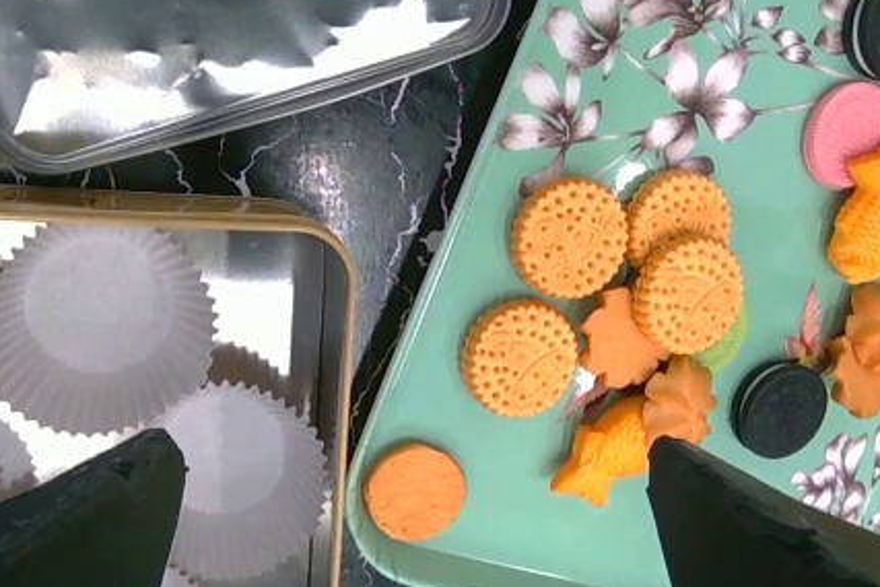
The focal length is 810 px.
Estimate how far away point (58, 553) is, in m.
0.098
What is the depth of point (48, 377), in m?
0.269
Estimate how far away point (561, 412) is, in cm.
34.6
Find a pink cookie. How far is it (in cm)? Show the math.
Position in the image: (850, 122)
Edges: (812, 174), (879, 88)
Span in pixels = √((879 − 812)² + (174 − 88)²) = 109 px
Actual span ≈ 4.7 cm
Distance from the camera = focal length × actual span ÷ span in pixels = 810 × 4.7 ÷ 109 = 34.9 cm
